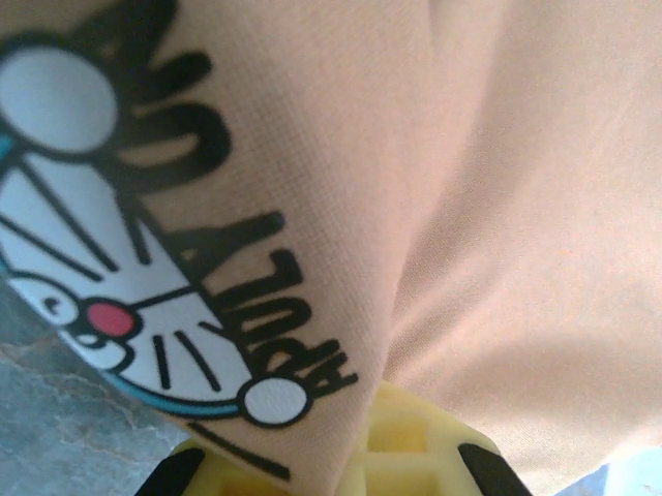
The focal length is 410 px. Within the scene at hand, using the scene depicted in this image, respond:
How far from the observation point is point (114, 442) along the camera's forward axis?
8.5cm

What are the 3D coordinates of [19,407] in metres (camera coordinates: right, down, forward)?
(-0.055, 0.029, 0.073)

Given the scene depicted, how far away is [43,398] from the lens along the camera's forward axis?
0.07 m

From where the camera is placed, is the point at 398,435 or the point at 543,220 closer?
the point at 398,435

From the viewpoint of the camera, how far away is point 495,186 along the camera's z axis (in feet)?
0.32

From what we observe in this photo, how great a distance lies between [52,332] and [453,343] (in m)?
0.09

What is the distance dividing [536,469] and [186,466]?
0.385 feet

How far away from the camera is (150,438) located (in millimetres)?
89

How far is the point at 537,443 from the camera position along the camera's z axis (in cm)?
12.8

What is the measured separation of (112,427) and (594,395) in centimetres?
13.8

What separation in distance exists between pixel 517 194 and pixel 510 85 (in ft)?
0.08

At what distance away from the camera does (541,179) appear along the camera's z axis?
10.1 cm

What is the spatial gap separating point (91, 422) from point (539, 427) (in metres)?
0.13

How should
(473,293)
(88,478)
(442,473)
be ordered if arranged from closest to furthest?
(442,473)
(88,478)
(473,293)

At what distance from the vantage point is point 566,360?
125 millimetres

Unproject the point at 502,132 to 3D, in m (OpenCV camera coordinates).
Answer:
(0.041, -0.027, 0.094)

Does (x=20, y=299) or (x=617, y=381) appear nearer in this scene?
(x=20, y=299)

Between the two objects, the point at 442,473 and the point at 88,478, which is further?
the point at 88,478

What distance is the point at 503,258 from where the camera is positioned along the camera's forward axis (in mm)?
104

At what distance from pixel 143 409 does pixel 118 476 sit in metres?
0.02

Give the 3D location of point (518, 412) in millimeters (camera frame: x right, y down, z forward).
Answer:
(60, 51, 125)

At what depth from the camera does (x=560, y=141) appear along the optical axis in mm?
100

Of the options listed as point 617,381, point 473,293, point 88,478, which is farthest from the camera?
point 617,381
